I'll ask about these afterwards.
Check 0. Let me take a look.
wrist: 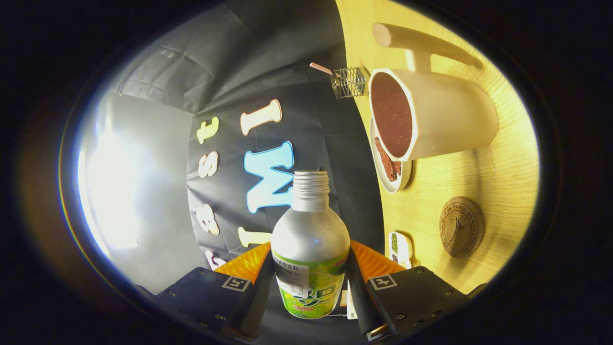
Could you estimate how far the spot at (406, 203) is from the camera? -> 27.7 cm or so.
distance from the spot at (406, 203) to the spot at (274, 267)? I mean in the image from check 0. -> It comes to 28.3 cm.
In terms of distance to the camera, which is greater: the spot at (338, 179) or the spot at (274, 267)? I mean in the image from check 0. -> The spot at (338, 179) is deeper.
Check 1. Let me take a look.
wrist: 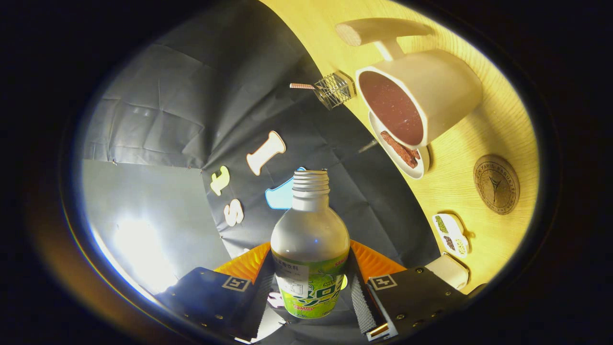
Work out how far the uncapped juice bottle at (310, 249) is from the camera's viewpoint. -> Maybe 9.2 cm.
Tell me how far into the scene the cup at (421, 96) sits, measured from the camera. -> That's 5.1 cm.
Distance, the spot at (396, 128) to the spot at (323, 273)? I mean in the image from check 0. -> The distance is about 14.0 cm.
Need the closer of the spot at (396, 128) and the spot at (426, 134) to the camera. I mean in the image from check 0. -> Going with the spot at (426, 134).
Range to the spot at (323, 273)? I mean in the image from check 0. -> Roughly 9.2 cm from the viewpoint.
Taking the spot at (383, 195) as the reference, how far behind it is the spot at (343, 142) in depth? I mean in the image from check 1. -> The spot at (343, 142) is 9.3 cm farther back.
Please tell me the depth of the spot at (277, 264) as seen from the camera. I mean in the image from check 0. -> The camera is 10.3 cm from the spot at (277, 264).
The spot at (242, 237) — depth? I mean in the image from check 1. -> It's about 88.4 cm away.
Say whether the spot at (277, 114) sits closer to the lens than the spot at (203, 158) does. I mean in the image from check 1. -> yes
